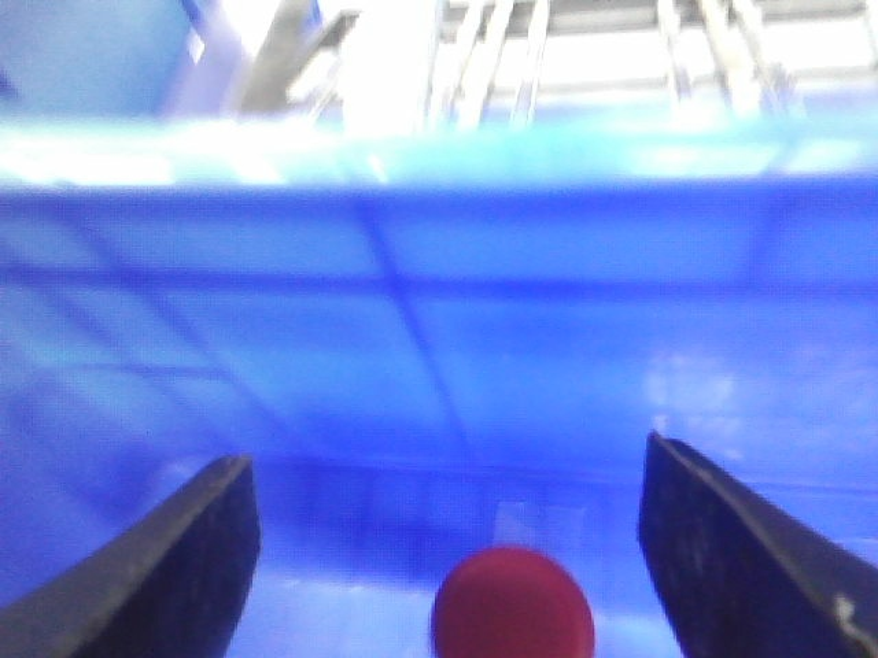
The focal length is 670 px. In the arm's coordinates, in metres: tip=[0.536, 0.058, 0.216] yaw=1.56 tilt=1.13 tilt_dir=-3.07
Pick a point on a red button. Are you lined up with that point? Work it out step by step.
Red button: at (508, 603)
Spot straight below the gripper: (497, 618)
Gap right in the picture ≈ 0.003 m
Gap up in the picture ≈ 0.003 m
Picture right, in the arm's axes = (cos(yaw), sin(yaw)) = (cos(1.56), sin(1.56)) = (0.011, 1.000)
Picture up, in the arm's axes = (-sin(yaw), cos(yaw)) = (-1.000, 0.011)
Move = gap right * picture right + gap up * picture up = 0.003 * (0.011, 1.000) + 0.003 * (-1.000, 0.011) = (-0.003, 0.003) m
Goal = tip + move = (0.536, 0.058) + (-0.003, 0.003) = (0.533, 0.061) m
Length of the move = sqrt((-0.003)^2 + 0.003^2) = 0.004 m
Lined up (within 0.02 m)? 0.004 < 0.02, so yes
